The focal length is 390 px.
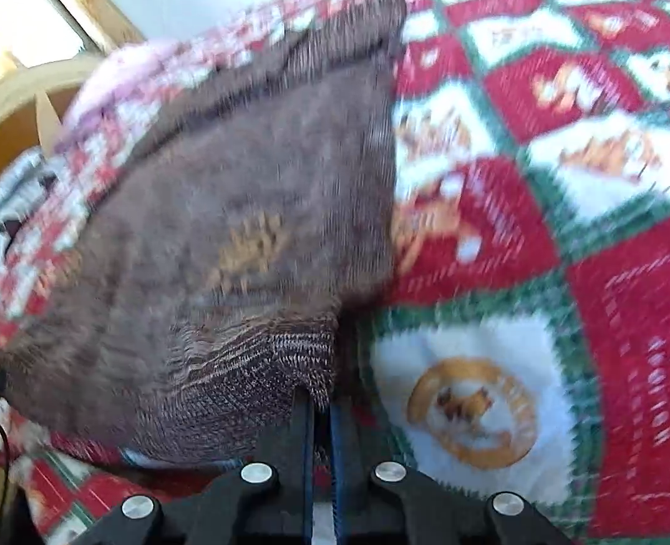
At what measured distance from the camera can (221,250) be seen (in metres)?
0.227

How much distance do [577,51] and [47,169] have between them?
4.666 ft

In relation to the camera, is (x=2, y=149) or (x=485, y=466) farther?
(x=2, y=149)

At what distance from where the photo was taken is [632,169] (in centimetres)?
11.9

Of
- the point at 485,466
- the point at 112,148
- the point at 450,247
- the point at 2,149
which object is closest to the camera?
the point at 485,466

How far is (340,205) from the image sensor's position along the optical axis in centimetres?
19.3

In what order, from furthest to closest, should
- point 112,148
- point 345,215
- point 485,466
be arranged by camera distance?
point 112,148 → point 345,215 → point 485,466

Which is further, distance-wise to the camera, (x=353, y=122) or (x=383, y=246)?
(x=353, y=122)

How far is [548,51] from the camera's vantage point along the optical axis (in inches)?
7.54

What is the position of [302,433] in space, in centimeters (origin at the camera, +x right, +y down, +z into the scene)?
(-0.8, 4.2, 9.4)

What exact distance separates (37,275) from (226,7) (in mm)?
2352

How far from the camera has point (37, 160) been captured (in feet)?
3.079

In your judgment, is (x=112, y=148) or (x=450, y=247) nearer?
(x=450, y=247)

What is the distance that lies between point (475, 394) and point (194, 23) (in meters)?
2.775

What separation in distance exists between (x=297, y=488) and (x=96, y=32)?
2.282 metres

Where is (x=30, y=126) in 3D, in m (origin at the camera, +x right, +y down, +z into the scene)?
(-1.271, -0.650, 1.156)

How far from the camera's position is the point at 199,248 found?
24.1cm

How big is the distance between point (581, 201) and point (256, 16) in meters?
1.098

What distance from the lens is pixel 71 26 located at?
1.406 meters

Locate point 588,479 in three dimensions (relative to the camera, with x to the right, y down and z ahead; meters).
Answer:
(0.086, 0.066, 0.093)

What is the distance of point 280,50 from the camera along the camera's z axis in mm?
389

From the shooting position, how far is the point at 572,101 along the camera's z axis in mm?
159

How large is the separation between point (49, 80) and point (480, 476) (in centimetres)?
200.0
